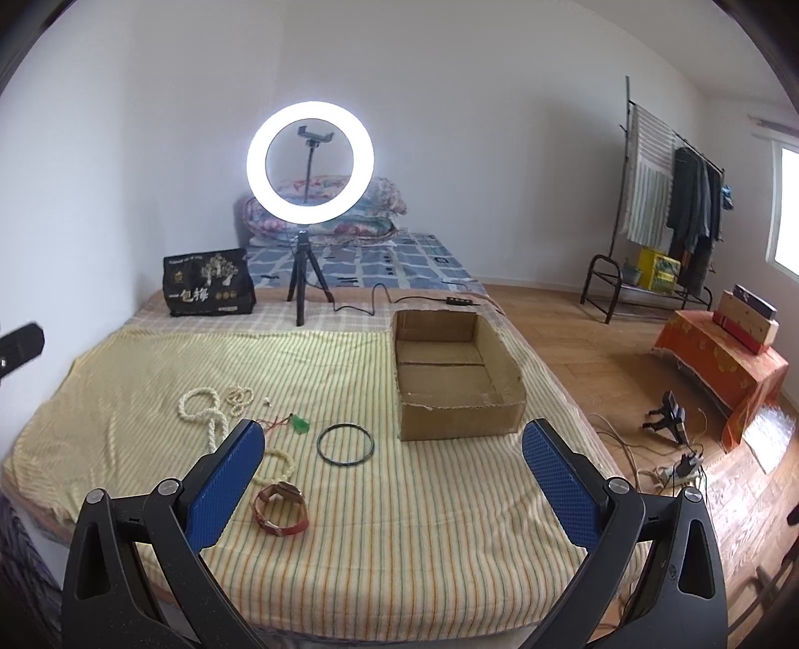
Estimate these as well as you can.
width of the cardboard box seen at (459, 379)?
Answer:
around 183 mm
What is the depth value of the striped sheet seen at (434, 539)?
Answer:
around 244 mm
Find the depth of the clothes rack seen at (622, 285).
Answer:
around 1469 mm
